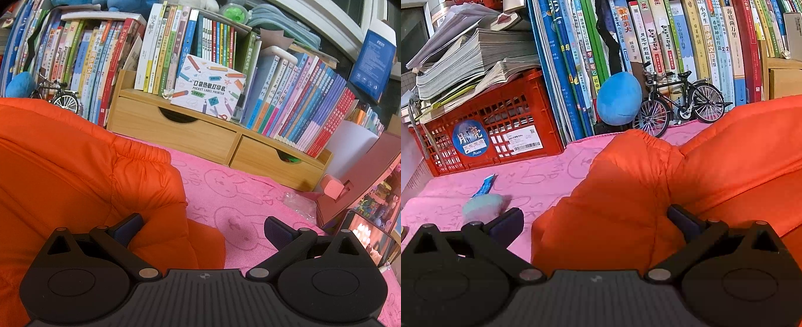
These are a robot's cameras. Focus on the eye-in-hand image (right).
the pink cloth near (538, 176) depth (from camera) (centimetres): 30.1
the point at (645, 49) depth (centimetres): 30.3
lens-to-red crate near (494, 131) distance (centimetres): 35.1
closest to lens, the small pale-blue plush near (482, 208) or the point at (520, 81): small pale-blue plush near (482, 208)
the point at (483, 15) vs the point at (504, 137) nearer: point at (483, 15)
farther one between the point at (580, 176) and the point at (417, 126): point at (417, 126)
